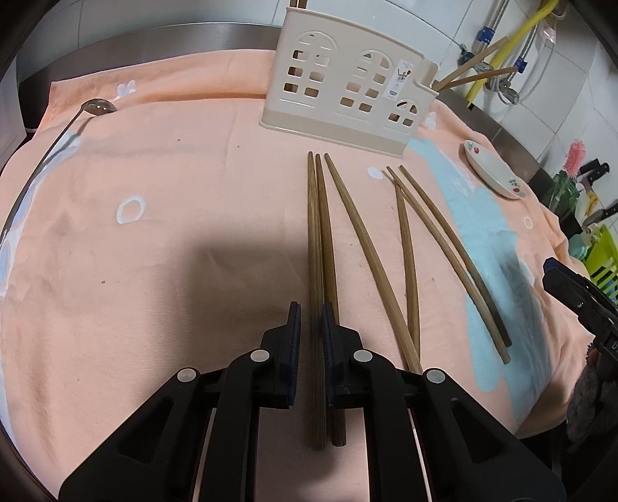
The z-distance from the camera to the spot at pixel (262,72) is 25.7 centimetres.
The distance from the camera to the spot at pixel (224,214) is 15.5 centimetres.
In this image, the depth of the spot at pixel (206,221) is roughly 14.8 centimetres.
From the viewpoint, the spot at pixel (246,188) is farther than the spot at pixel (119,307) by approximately 7.7 centimetres.
